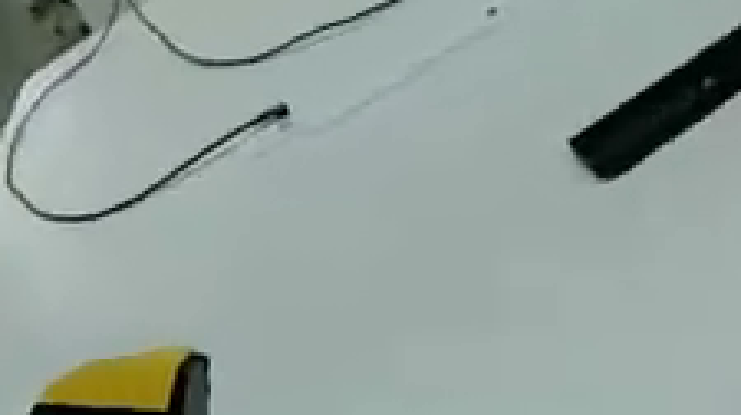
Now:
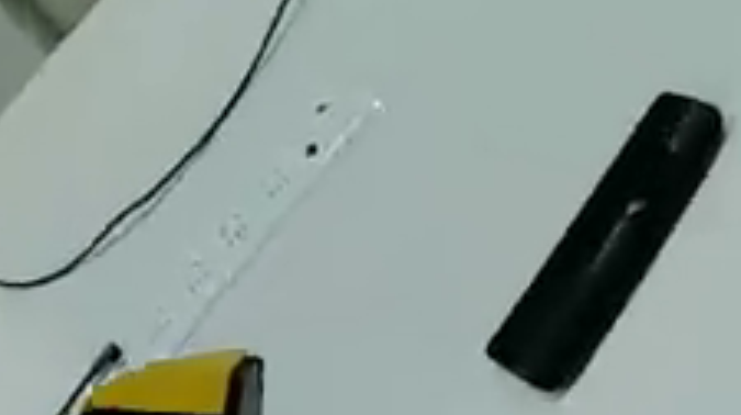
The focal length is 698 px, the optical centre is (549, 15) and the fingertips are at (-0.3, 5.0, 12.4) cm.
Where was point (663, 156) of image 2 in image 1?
[736, 59]
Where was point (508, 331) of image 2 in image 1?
[588, 134]
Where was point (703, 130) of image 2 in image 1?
out of view
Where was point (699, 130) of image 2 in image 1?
out of view
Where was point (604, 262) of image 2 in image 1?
[673, 110]
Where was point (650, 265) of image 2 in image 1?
[702, 121]
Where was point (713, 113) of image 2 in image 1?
out of view
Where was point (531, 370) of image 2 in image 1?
[596, 161]
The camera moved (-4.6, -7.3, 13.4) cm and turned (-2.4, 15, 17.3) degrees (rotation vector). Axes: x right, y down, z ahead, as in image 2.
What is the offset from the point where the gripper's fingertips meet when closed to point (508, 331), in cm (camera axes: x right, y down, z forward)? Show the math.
Match in image 1: (588, 134)
Lens distortion: too large to triangulate
Estimated depth ≈ 27.2 cm
Right of the camera ≈ -1.7 cm
Down from the camera ≈ 13.3 cm
From the fingertips = (right, down, depth) - fingertips = (-1.7, 13.3, 27.2) - (-0.3, 5.0, 12.4) = (-1.4, 8.3, 14.8) cm
Would closing now pinch that exact spot? no
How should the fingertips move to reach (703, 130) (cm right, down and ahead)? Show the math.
Match in image 1: out of view, so can't triangulate
Estimated depth ≈ 30.6 cm
Right of the camera ≈ 6.9 cm
Down from the camera ≈ 5.2 cm
From the fingertips = (right, down, depth) - fingertips = (6.9, 5.2, 30.6) - (-0.3, 5.0, 12.4) = (7.2, 0.2, 18.2) cm
Would closing now pinch that exact spot? no
